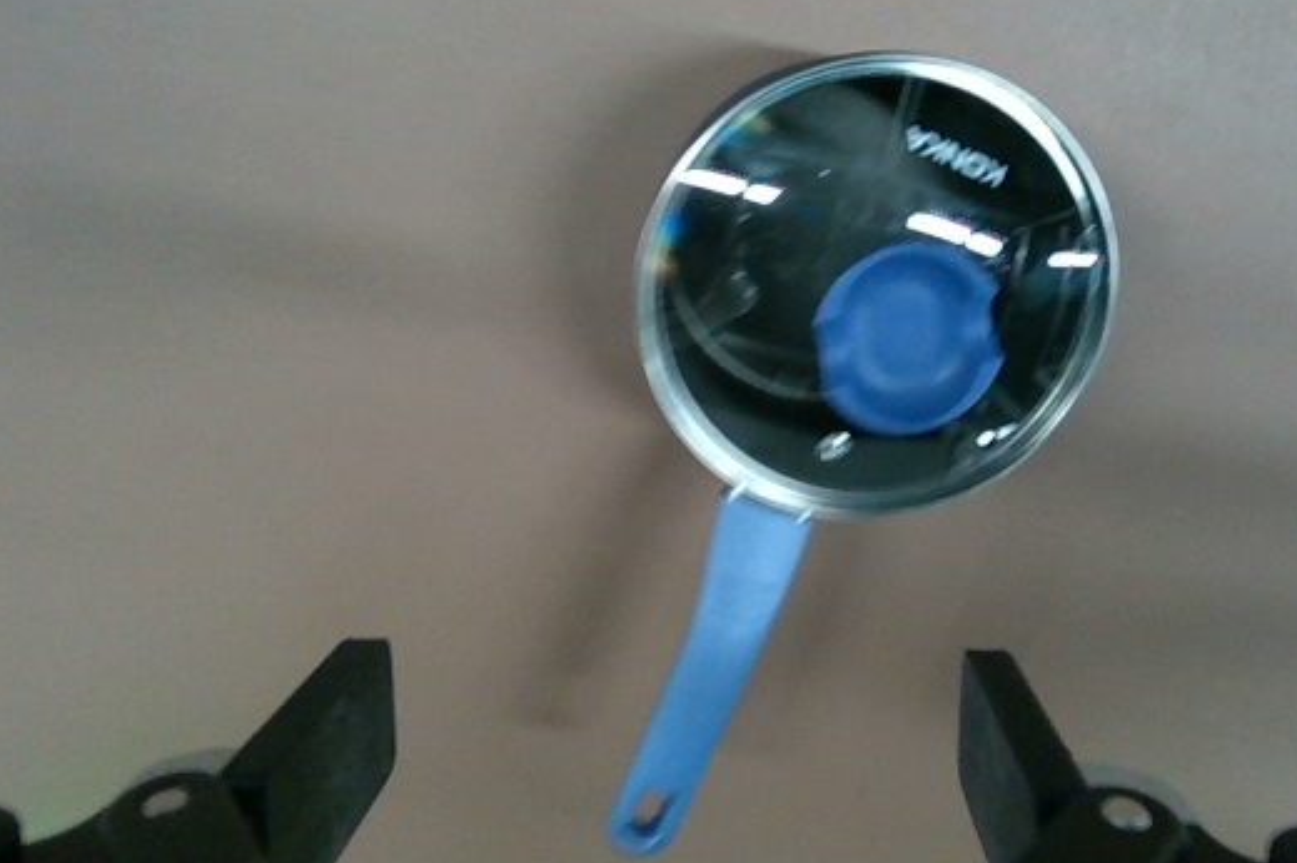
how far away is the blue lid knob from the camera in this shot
30 centimeters
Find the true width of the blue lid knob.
6 centimeters
